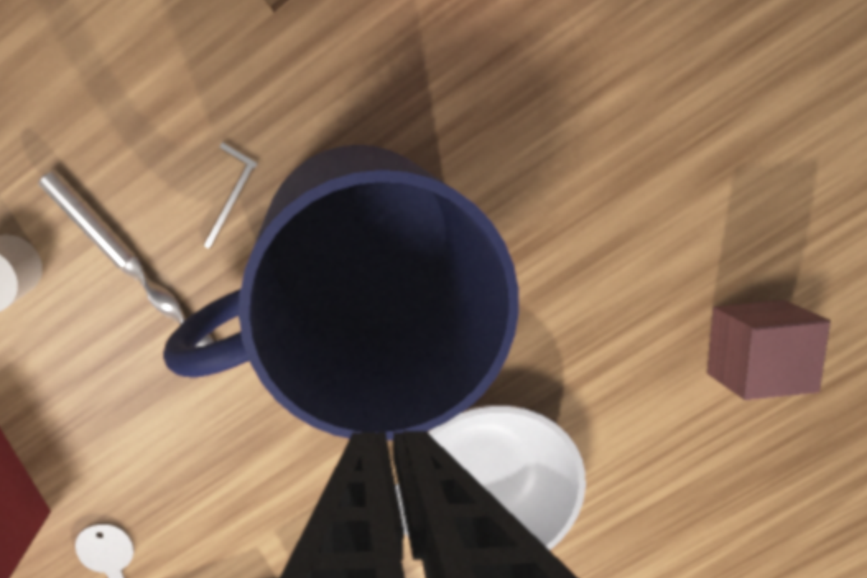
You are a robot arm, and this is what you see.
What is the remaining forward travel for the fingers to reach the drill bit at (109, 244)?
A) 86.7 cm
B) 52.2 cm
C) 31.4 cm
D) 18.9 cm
D) 18.9 cm

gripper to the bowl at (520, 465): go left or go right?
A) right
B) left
A) right

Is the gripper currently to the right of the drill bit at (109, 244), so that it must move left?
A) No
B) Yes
B) Yes

